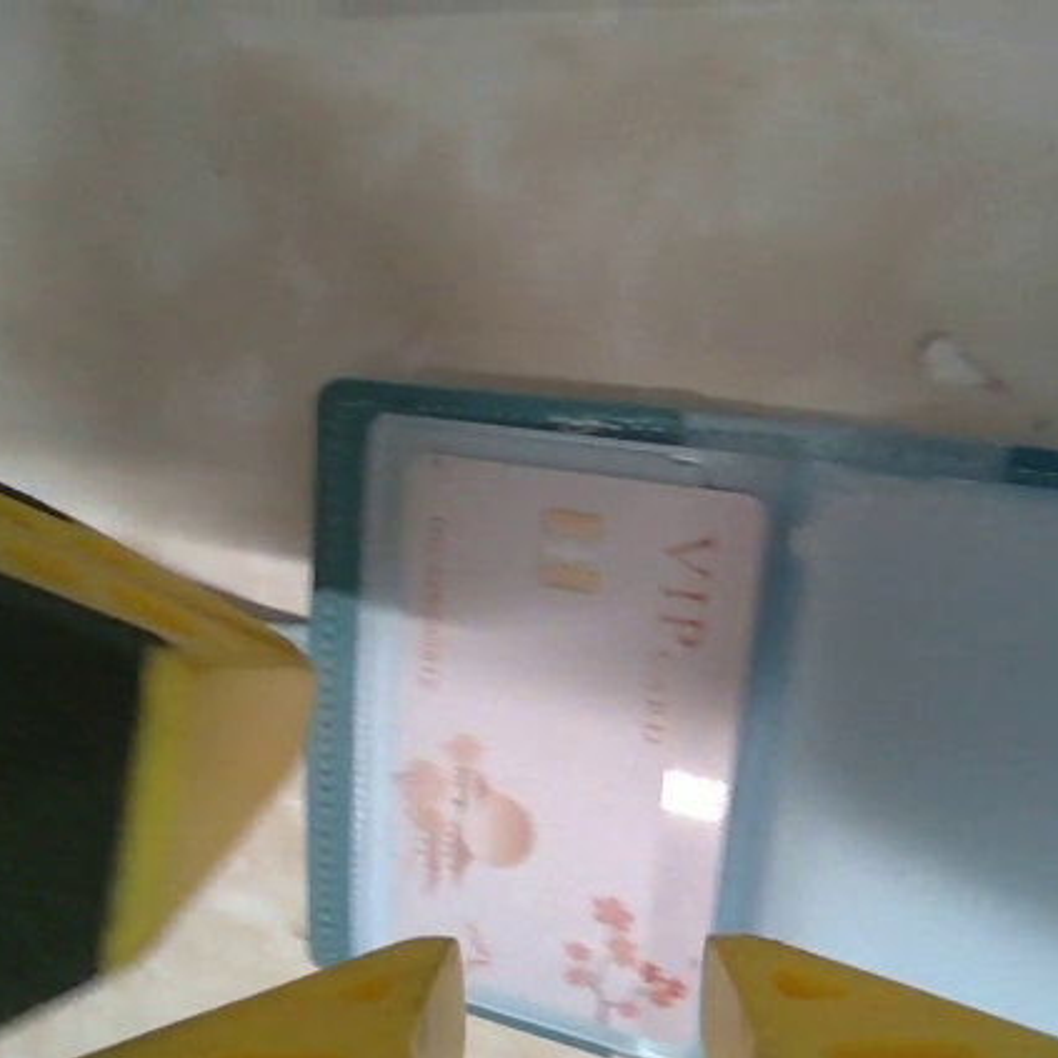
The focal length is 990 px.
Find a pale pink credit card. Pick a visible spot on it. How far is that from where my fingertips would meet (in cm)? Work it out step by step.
Where the fingertips would meet: at (584, 982), depth ≈ 9.3 cm
Pale pink credit card: at (581, 606), depth ≈ 14.1 cm
Forward = object depth - fingertip depth = 14.1 - 9.3 = 4.8 cm
Right of the fingertips ≈ 0.0 cm
Down from the fingertips ≈ -3.6 cm
Total distance = √(forward² + right² + down²) = √(4.8² + 0.0² + (-3.6)²) = 6.0 cm
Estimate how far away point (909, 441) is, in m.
0.13
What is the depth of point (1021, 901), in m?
0.13
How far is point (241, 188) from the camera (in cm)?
15.4
